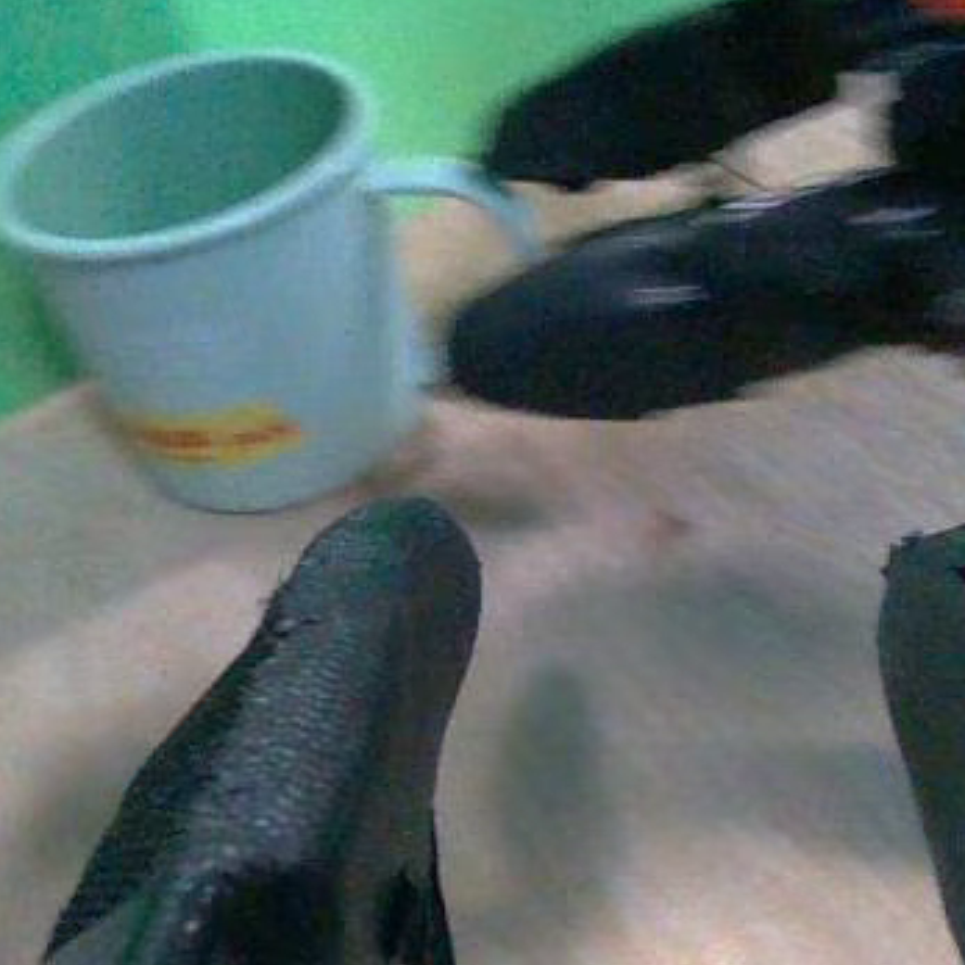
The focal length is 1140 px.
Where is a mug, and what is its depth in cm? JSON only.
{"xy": [223, 268], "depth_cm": 21.3}
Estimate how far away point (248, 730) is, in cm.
6.6
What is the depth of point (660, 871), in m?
0.203
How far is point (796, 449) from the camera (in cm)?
26.8
